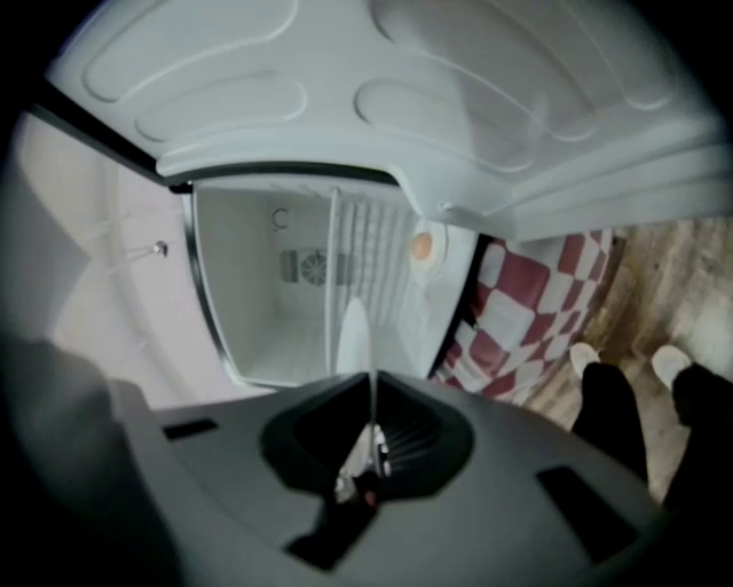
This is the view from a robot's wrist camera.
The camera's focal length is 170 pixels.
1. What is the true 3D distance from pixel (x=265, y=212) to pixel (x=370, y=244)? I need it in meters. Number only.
0.262
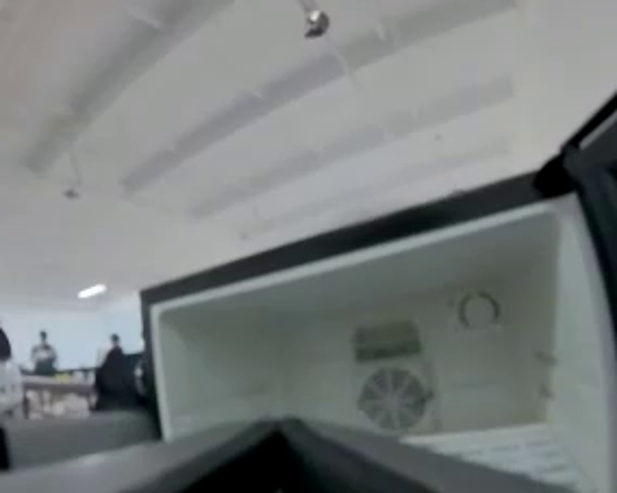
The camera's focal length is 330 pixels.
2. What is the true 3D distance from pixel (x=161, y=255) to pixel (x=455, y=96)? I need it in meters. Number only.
4.678
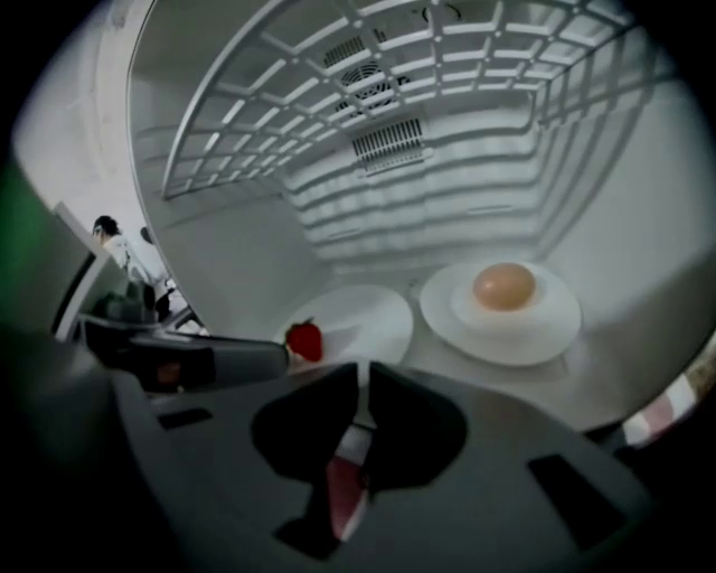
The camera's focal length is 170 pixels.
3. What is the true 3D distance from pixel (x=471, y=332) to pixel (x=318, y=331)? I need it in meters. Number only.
0.131
